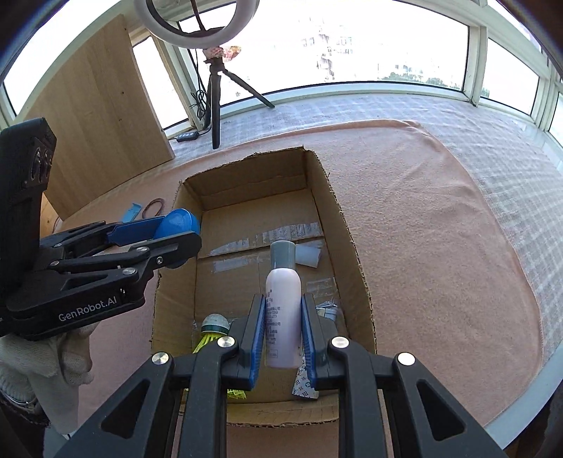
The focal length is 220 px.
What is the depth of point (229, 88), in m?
0.451
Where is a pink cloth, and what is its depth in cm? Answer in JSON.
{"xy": [422, 228], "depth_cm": 22.6}
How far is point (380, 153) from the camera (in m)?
0.307
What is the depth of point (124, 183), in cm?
44.2
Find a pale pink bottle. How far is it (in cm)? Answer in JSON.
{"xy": [283, 299], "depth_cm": 11.4}
